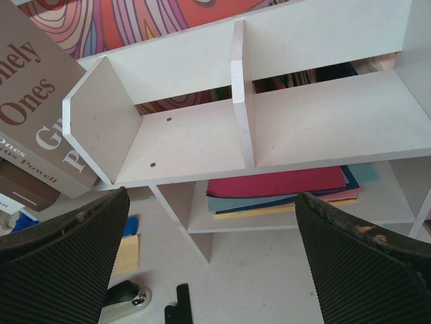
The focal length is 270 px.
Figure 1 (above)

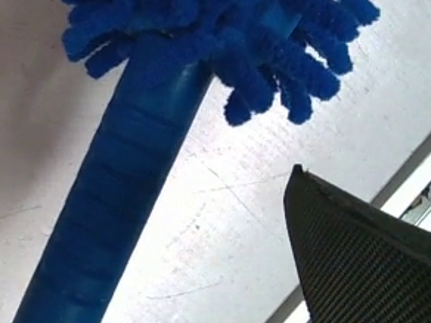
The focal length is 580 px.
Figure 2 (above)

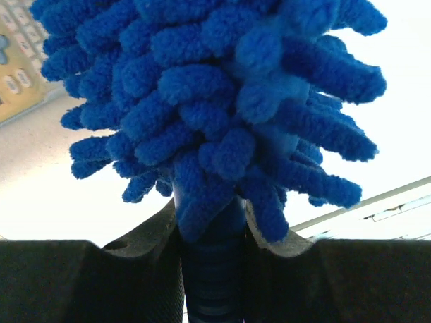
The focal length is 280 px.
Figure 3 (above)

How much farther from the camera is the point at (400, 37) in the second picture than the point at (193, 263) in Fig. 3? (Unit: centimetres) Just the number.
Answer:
16.2
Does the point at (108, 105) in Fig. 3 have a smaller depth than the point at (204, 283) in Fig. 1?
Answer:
yes
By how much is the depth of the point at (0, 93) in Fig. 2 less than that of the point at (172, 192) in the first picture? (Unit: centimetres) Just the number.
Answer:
16.0
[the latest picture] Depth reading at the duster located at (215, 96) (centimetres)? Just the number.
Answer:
7.2
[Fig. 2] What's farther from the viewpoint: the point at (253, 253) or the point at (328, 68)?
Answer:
point at (253, 253)
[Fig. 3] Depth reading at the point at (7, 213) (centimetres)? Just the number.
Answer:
23.6
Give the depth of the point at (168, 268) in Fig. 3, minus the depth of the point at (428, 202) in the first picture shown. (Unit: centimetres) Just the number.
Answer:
-22.9
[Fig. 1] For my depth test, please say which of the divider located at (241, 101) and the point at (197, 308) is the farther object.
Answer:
point at (197, 308)
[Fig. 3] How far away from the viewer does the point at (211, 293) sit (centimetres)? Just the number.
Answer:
10.1
